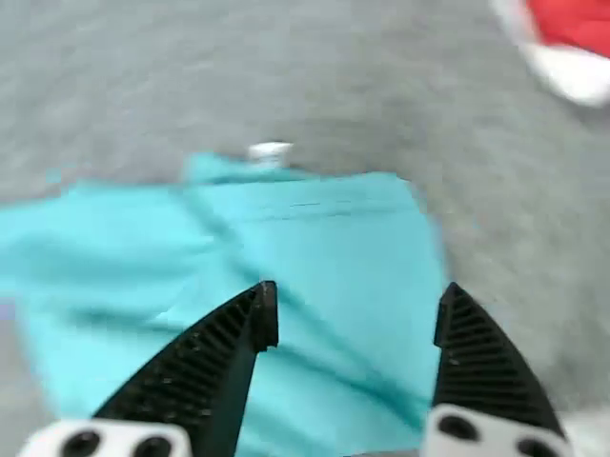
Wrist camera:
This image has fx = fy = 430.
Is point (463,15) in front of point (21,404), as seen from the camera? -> Nope
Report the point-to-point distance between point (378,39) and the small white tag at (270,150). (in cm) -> Just about 10.5 cm.
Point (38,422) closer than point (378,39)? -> Yep
